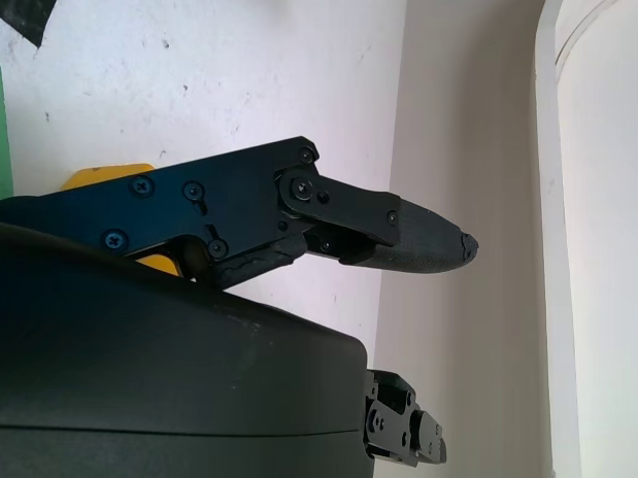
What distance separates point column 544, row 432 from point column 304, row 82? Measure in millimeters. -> approx. 550 millimeters
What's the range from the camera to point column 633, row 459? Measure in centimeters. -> approx. 61.7 centimeters
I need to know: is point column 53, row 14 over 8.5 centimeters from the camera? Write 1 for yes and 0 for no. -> 1
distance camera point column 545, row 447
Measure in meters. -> approx. 0.531 meters
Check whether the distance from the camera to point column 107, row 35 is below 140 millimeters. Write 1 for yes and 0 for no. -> 0
